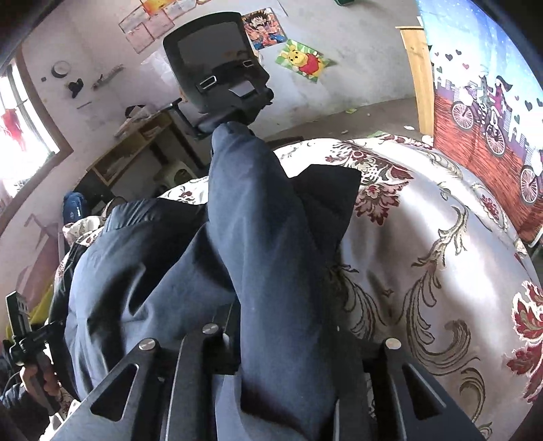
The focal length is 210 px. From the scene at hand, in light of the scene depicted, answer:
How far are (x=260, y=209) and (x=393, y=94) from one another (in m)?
2.10

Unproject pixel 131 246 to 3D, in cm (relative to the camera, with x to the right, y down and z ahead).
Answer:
(-12.7, 1.0, 16.5)

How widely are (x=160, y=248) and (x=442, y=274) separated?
0.798ft

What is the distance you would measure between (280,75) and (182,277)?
5.767 ft

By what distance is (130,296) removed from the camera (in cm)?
13.9

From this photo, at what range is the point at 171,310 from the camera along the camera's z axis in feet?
0.42

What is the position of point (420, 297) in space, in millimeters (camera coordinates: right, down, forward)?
(126, 50, 133)

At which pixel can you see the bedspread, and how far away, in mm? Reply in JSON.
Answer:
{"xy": [441, 237], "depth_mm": 136}

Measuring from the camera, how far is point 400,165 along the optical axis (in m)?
0.21

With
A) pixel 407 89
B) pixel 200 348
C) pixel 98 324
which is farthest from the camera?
pixel 407 89

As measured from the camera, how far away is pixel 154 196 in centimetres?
156.8

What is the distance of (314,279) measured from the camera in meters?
0.09

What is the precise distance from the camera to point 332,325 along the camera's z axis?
78 mm

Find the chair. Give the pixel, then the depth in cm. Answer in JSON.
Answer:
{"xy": [217, 67], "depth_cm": 69.3}

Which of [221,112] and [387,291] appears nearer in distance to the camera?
[387,291]

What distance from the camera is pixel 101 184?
29.32 inches

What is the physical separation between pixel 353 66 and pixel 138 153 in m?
1.75

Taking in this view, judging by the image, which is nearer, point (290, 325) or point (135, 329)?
point (290, 325)

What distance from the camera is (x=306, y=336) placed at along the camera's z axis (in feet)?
0.23
